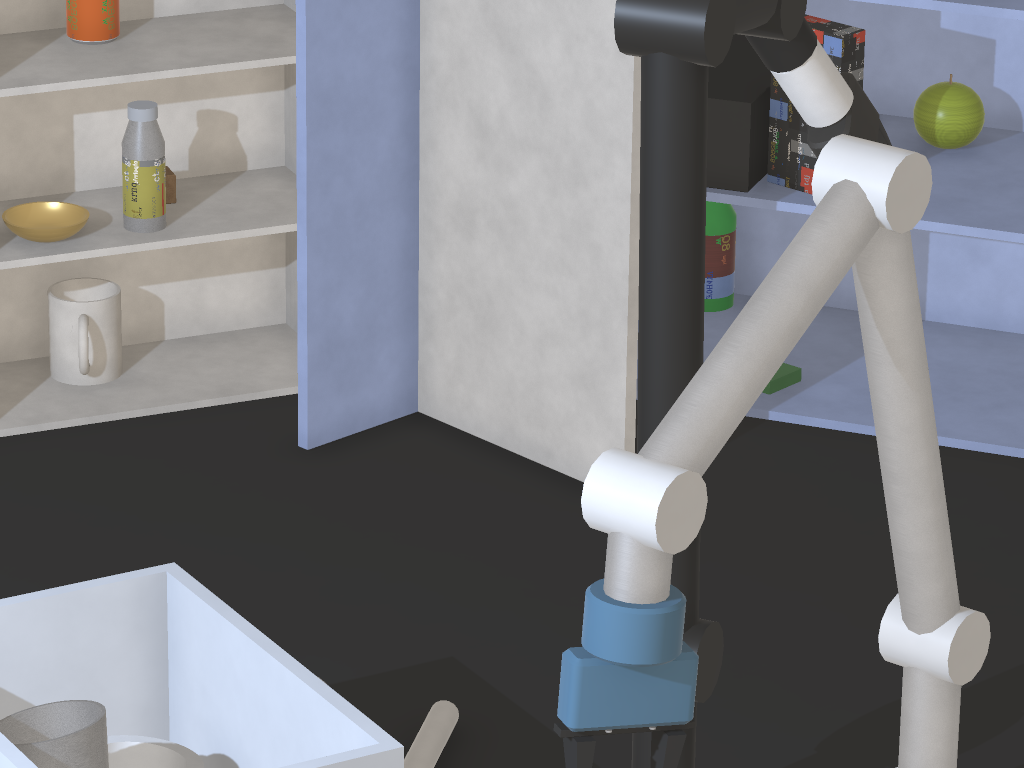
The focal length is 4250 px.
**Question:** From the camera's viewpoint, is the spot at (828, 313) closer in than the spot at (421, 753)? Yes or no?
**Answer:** no

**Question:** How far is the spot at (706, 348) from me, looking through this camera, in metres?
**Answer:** around 4.46 metres

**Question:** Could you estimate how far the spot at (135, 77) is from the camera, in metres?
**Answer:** around 4.15 metres

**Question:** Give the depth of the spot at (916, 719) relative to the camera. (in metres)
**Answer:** around 3.42 metres

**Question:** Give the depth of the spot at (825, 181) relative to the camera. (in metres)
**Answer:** around 3.16 metres

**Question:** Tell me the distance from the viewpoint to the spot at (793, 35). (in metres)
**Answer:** around 3.57 metres

